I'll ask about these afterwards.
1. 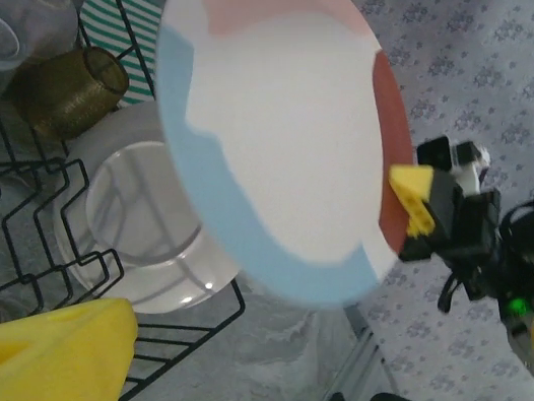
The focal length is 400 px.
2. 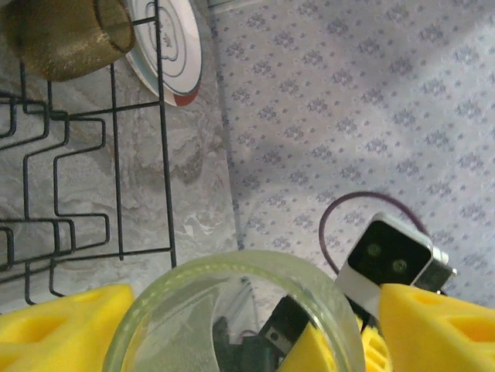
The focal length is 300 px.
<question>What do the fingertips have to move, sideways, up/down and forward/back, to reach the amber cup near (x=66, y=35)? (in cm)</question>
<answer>15.0 cm to the left, 7.7 cm up and 19.5 cm forward to get there.</answer>
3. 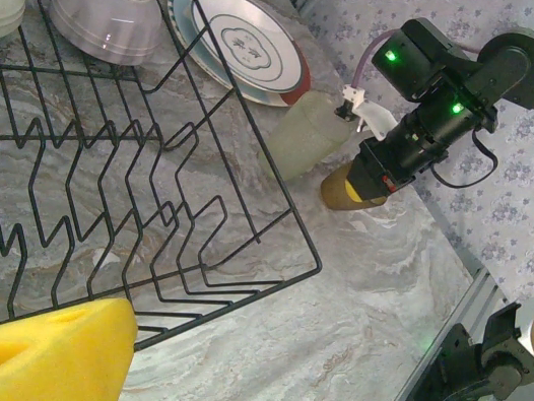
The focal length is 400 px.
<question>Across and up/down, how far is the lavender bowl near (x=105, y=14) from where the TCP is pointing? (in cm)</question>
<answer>Roughly 23.1 cm to the left and 4.3 cm up.</answer>
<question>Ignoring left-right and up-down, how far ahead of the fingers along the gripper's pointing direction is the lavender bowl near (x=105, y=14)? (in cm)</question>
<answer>It's 35.8 cm.</answer>
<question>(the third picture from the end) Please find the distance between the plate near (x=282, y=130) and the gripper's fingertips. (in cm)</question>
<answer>About 17.7 cm.</answer>
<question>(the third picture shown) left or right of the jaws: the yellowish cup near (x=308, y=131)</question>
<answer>Left, I think.</answer>
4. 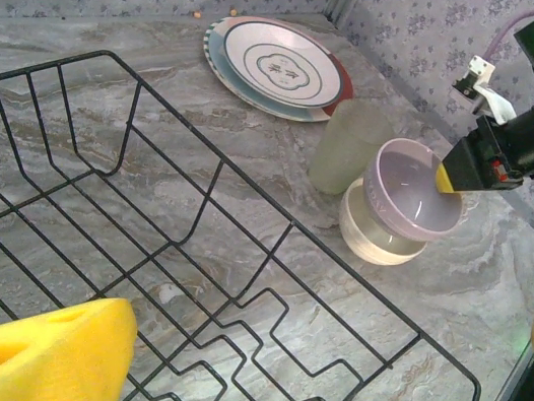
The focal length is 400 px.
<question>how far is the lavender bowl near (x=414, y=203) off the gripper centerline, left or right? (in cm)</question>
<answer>Just about 9.4 cm to the right.</answer>
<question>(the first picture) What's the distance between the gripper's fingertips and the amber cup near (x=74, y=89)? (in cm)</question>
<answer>It measures 36.1 cm.</answer>
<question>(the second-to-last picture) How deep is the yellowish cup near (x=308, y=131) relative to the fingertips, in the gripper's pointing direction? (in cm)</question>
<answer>The yellowish cup near (x=308, y=131) is 38.2 cm ahead.</answer>
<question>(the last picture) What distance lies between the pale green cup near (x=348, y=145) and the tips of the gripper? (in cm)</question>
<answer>I'd put it at 39.1 cm.</answer>
